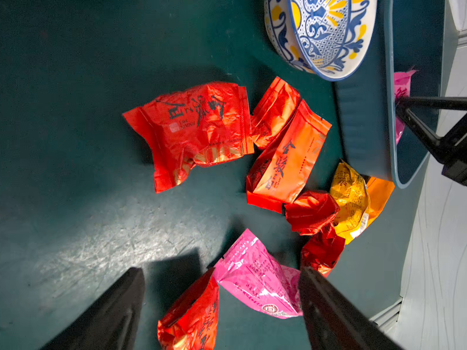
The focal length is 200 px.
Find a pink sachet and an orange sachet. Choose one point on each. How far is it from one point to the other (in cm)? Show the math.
Pink sachet: pixel (259, 281), depth: about 18.4 cm
Orange sachet: pixel (280, 170), depth: about 17.9 cm
Gap in the image plane: about 9.9 cm
Depth gap = 18.4 - 17.9 = 0.5 cm
Distance = sqrt(gap in the image plane^2 + depth gap^2) = sqrt(9.9^2 + 0.5^2) = 9.9 cm
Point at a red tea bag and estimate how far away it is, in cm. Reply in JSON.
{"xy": [193, 125], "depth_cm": 12.9}
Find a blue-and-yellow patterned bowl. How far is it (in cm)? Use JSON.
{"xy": [319, 32], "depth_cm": 19.6}
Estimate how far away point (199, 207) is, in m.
0.171
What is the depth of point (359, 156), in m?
0.259
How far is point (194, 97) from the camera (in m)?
0.130
